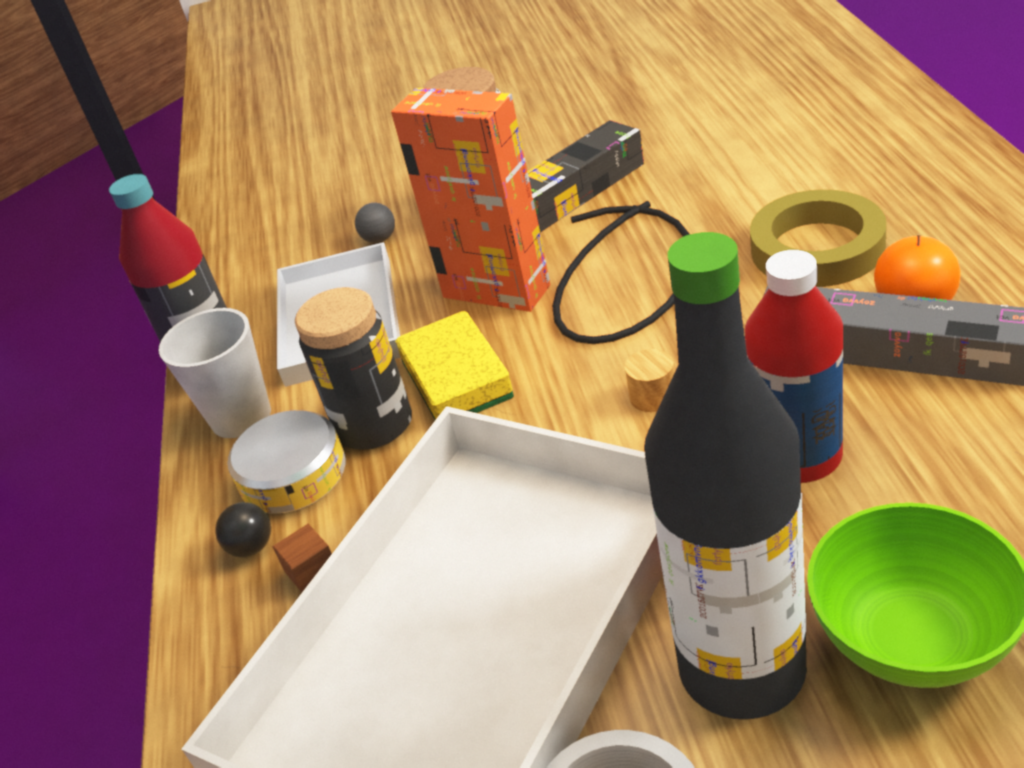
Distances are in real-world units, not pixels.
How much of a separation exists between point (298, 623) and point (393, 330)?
31.6 cm

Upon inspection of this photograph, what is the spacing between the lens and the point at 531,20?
1464 mm

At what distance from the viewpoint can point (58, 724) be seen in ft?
5.656

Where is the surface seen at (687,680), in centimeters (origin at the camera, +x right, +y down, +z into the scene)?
(10.2, 17.3, 65.8)

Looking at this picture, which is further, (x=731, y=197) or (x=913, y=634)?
(x=731, y=197)

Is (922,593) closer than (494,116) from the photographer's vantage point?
Yes

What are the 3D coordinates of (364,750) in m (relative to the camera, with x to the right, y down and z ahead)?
(-0.089, 0.220, 0.678)

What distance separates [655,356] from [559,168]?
30.0cm

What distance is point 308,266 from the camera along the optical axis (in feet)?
3.542

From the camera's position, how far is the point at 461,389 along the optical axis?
2.888 ft

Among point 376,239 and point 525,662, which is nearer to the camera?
point 525,662

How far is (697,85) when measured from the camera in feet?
4.080

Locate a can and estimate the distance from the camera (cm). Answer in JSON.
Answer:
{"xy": [287, 461], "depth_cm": 84.2}

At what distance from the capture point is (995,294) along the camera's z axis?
88.8 cm

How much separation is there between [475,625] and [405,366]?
0.286 m

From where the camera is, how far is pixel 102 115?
269.3cm

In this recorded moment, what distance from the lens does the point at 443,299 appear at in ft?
3.362

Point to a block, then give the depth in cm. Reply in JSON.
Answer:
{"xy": [302, 555], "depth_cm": 77.3}

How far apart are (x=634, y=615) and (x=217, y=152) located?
2.869ft
